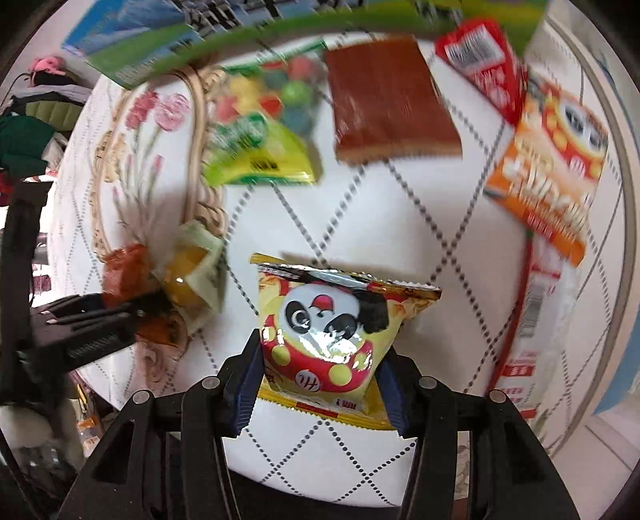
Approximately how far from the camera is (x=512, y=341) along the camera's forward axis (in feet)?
0.36

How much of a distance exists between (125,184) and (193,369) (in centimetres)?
19.0

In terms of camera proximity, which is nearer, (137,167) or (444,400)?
(444,400)

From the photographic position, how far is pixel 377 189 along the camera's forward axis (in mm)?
126

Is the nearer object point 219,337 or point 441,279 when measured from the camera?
point 441,279

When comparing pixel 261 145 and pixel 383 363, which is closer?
pixel 383 363

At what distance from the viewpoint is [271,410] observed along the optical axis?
0.525 ft

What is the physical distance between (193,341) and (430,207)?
189 mm

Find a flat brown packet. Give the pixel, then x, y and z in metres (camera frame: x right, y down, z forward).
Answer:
(388, 104), at (0.038, -0.091, 0.109)

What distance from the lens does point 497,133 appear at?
0.329 ft

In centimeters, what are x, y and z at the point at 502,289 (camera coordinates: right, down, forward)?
(10.2, 1.0, 11.0)

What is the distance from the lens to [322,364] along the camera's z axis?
8.9 centimetres

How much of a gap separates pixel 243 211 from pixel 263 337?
0.09 m

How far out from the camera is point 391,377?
7.9cm

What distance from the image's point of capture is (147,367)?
7.58 inches

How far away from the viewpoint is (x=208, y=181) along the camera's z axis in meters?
0.15

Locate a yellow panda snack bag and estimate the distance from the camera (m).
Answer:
(332, 332), 0.089 m

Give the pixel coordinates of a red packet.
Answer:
[484, 68]

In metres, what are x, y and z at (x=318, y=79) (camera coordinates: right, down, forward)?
(0.000, -0.118, 0.120)

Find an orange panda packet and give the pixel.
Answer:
[548, 160]

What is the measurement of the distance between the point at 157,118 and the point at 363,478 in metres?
0.36

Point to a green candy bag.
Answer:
[260,144]
